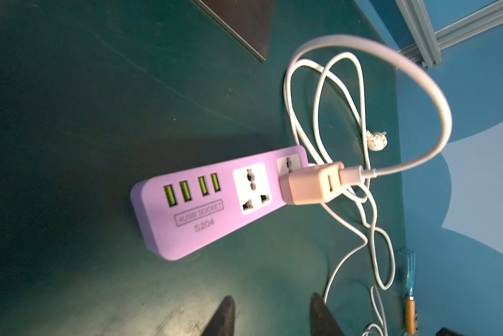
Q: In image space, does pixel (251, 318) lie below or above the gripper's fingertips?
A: below
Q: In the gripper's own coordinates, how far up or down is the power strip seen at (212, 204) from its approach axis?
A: up: 0.015 metres
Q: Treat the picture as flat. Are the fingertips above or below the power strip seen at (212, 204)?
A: below
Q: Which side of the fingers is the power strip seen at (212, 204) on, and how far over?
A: left: 0.041 metres
